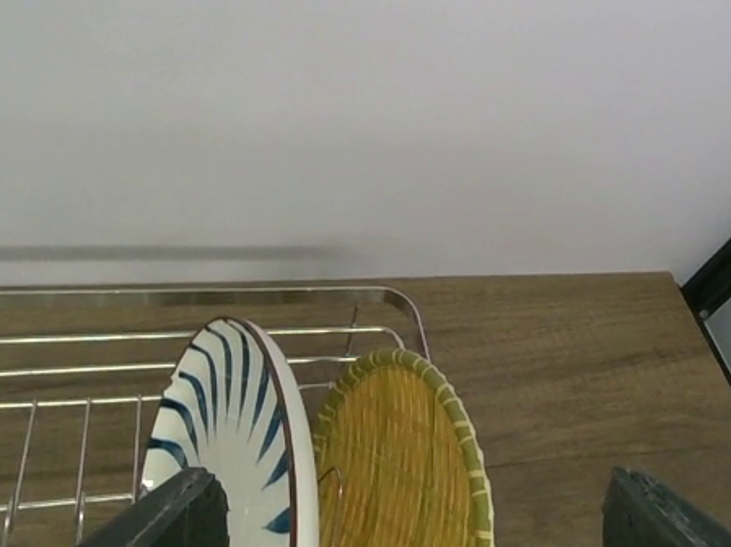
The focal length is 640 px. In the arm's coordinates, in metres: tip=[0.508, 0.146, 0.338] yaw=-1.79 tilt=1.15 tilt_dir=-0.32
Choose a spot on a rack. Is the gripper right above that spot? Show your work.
Rack: pixel (23, 389)
Going straight down, the gripper lands: below the image
Gap right in the image ≈ -0.188 m
Gap up in the image ≈ 0.170 m
Image right, in the arm's axes = (cos(yaw), sin(yaw)) = (cos(-1.79), sin(-1.79)) = (-0.217, -0.976)
Image up, in the arm's axes = (-sin(yaw), cos(yaw)) = (0.976, -0.217)
Move = gap right · image right + gap up · image up = -0.188 · (-0.217, -0.976) + 0.170 · (0.976, -0.217) = (0.207, 0.147) m
Goal = tip + move = (0.508, 0.146) + (0.207, 0.147) = (0.715, 0.293) m
Distance to move = √(0.207² + 0.147²) = 0.254 m
Lined up (within 0.02 m)? 0.254 ≥ 0.02, so no
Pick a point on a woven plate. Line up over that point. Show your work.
Woven plate: pixel (396, 430)
Going straight down, the gripper lands: below the image
Gap right in the image ≈ 0.036 m
Gap up in the image ≈ 0.115 m
Image right, in the arm's axes = (cos(yaw), sin(yaw)) = (cos(-1.79), sin(-1.79)) = (-0.217, -0.976)
Image up, in the arm's axes = (-sin(yaw), cos(yaw)) = (0.976, -0.217)
Move = gap right · image right + gap up · image up = 0.036 · (-0.217, -0.976) + 0.115 · (0.976, -0.217) = (0.104, -0.060) m
Goal = tip + move = (0.508, 0.146) + (0.104, -0.060) = (0.612, 0.086) m
Distance to move = √(0.104² + (-0.060)²) = 0.120 m
Lined up before the move (within 0.02 m)? 0.120 ≥ 0.02, so no
